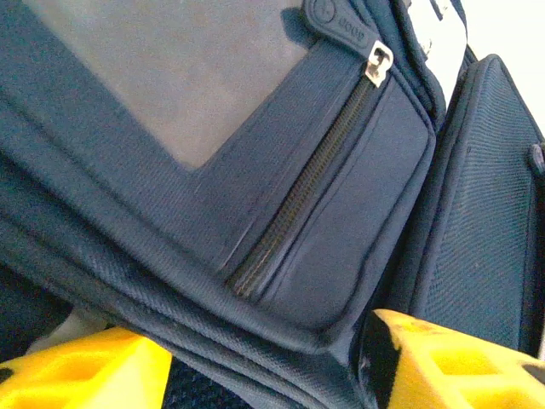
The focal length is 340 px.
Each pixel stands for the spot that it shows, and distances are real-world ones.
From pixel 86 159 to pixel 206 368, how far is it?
0.05 metres

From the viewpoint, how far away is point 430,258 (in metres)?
0.13

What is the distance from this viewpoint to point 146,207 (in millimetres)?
73

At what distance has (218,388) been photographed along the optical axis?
0.09 m

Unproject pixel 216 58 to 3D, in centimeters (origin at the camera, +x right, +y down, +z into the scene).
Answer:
(-1.5, -4.1, 9.4)

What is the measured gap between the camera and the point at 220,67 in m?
0.09

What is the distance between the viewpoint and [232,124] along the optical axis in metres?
0.09

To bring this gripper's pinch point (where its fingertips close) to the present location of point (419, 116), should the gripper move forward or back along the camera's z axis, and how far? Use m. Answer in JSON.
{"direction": "forward", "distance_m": 0.056}

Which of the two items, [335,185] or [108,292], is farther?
[335,185]

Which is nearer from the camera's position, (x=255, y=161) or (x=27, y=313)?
(x=27, y=313)

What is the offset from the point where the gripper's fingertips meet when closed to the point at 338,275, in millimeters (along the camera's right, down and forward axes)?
(22, -12, 16)

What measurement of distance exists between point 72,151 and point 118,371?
1.73 inches

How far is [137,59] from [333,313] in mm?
89

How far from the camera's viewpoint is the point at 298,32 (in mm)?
114

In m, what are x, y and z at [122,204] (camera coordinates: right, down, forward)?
(-0.030, 0.000, 0.069)

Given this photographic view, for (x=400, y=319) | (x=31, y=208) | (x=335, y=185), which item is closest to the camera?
(x=31, y=208)

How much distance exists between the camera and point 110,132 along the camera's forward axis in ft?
0.23

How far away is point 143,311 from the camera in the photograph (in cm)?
6.9

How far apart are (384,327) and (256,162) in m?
0.06

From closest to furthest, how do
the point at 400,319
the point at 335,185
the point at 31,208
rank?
the point at 31,208 → the point at 400,319 → the point at 335,185

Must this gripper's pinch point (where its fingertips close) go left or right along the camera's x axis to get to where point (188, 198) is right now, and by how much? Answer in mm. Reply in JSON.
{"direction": "left", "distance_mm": 21}

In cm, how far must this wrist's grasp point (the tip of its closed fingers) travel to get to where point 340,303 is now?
2.6

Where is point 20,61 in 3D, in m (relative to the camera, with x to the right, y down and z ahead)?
(-0.047, -0.027, 0.063)

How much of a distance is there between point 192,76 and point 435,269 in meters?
0.12

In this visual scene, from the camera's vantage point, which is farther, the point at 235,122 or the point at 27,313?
the point at 235,122

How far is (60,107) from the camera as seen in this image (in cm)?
6.6

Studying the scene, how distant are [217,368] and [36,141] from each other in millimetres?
62
